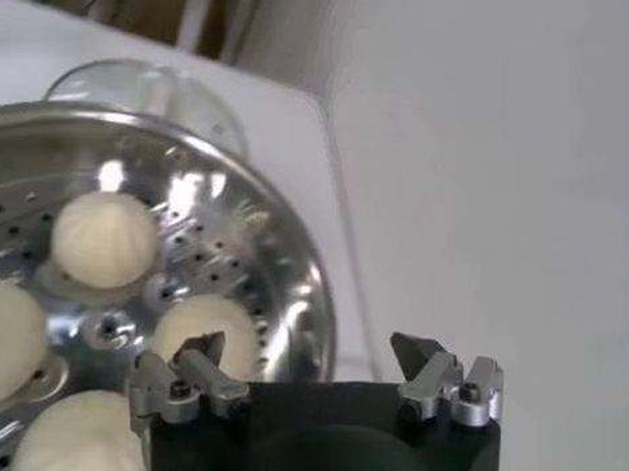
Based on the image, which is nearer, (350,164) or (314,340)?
(314,340)

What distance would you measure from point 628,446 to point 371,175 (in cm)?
44.8

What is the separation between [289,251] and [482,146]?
275 millimetres

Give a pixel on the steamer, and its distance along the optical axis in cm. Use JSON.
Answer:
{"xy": [298, 276], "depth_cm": 33.8}

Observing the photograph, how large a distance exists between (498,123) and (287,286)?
0.991ft

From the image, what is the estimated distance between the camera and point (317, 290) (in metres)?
0.32

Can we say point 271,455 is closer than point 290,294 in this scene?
Yes

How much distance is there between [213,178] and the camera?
0.38 meters

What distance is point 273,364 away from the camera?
1.108 feet

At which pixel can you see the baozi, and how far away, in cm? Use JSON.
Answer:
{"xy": [104, 240], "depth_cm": 30.3}

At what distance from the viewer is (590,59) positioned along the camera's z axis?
15.91 inches

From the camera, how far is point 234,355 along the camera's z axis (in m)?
0.30

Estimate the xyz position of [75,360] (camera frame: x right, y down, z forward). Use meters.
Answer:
(-0.160, 0.084, 0.285)

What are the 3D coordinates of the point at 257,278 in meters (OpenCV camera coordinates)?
(-0.050, 0.037, 0.380)

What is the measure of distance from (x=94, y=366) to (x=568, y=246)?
39.2 cm

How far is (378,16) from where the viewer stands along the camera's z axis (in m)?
0.74

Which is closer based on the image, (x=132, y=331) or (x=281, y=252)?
(x=132, y=331)

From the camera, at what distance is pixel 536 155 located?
43.7 cm

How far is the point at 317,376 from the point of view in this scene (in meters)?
0.29
